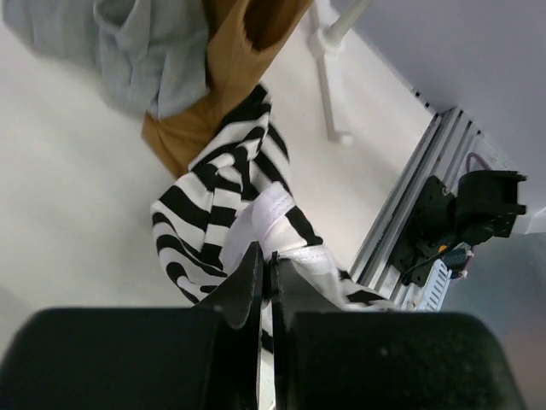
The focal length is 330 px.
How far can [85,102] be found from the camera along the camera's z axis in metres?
0.37

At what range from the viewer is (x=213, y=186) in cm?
31.3

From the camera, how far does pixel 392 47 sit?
675 millimetres

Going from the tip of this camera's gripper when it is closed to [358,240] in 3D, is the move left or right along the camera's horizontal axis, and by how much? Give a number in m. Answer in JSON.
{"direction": "right", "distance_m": 0.125}

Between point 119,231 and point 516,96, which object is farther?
point 516,96

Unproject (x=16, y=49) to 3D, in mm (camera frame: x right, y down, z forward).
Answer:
(-279, -172, 356)

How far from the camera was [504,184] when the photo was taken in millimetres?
417

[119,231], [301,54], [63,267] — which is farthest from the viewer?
[301,54]

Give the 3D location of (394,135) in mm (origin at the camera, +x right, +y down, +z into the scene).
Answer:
(212, -128, 583)

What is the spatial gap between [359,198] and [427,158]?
0.644 feet

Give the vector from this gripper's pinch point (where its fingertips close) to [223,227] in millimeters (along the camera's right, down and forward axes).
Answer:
(-45, -1, 162)

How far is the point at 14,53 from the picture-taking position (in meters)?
0.35

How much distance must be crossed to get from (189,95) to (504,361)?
1.250ft

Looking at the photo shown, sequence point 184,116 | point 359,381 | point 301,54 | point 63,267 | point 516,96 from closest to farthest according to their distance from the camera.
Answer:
point 359,381 < point 63,267 < point 184,116 < point 301,54 < point 516,96

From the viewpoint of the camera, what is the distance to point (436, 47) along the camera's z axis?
633 mm

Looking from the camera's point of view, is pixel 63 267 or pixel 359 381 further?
pixel 63 267

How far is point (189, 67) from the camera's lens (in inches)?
14.34

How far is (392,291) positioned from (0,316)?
0.46 meters

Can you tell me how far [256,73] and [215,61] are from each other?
6.8 cm

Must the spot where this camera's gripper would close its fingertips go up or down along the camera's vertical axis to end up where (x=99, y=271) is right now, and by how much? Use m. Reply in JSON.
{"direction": "down", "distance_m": 0.044}

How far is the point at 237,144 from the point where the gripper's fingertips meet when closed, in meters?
0.21

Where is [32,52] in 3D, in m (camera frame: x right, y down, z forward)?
(-0.266, -0.171, 0.362)

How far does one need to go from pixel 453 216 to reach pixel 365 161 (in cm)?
15.4

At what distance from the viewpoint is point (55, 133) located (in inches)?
13.74

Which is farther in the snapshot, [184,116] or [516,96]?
[516,96]

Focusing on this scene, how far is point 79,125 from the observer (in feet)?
1.19

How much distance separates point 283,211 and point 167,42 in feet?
0.99
